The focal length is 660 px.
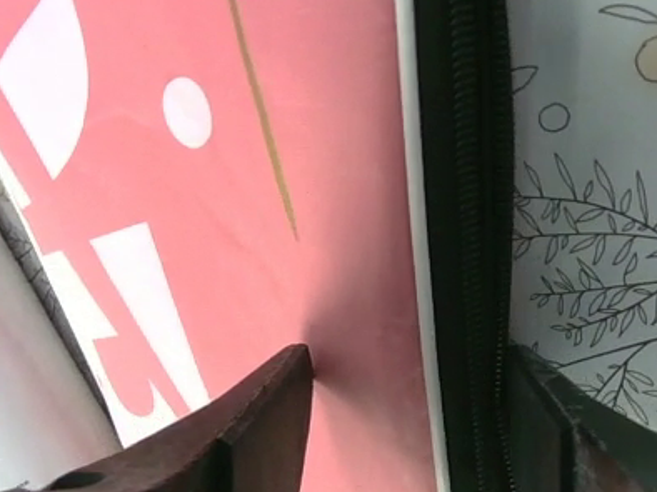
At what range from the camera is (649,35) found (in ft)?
0.359

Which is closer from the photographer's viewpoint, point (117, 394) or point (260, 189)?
point (260, 189)

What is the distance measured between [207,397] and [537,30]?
12.1 centimetres

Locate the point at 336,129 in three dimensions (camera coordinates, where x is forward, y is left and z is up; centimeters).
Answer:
(12.5, -0.2, 2.2)

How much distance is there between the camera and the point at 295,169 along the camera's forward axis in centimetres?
13.4

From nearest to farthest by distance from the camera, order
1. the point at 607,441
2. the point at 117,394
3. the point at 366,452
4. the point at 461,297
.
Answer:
1. the point at 607,441
2. the point at 461,297
3. the point at 366,452
4. the point at 117,394

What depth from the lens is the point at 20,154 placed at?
0.193 m

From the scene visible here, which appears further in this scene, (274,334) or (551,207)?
(274,334)

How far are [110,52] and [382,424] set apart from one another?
0.104 metres

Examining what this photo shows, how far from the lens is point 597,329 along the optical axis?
132 millimetres

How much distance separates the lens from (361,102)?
0.391ft

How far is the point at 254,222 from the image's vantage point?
0.146 m

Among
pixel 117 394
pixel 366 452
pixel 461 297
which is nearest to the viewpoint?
pixel 461 297

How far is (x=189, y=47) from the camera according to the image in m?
0.143

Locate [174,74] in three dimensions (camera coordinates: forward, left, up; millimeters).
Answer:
(148, 33, 37)

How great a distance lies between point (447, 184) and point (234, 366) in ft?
0.253

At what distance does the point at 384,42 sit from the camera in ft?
0.370

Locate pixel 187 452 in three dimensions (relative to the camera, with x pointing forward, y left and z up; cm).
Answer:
(8.8, 1.8, -2.7)

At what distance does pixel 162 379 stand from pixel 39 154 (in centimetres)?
6.9

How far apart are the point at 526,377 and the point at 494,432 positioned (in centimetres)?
2.2

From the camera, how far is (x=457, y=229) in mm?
120

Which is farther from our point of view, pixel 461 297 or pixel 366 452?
pixel 366 452
